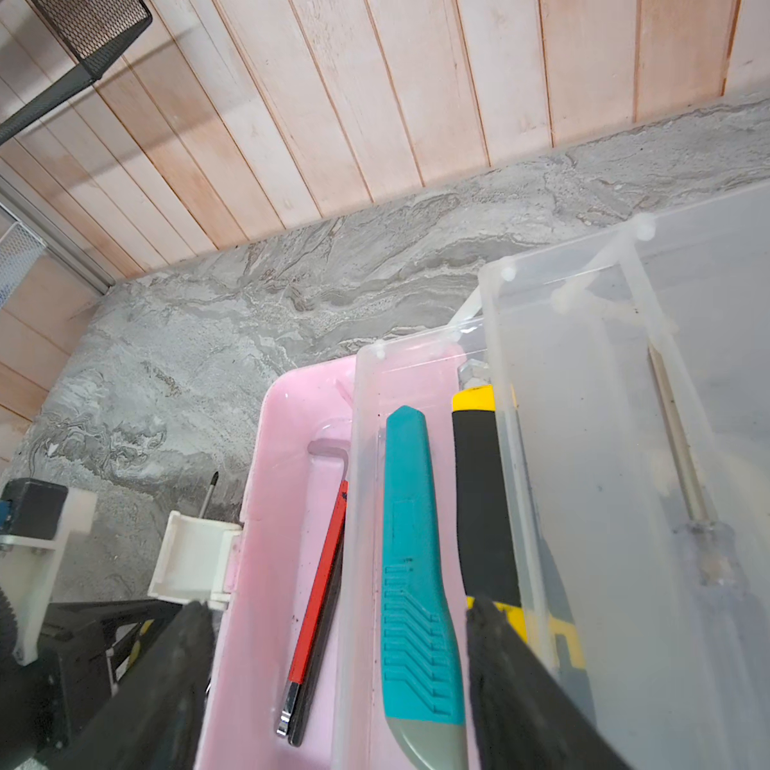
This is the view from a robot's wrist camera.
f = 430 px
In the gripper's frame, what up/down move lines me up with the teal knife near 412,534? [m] down by 0.071
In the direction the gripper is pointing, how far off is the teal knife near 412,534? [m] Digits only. 0.093
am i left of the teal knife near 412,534 yes
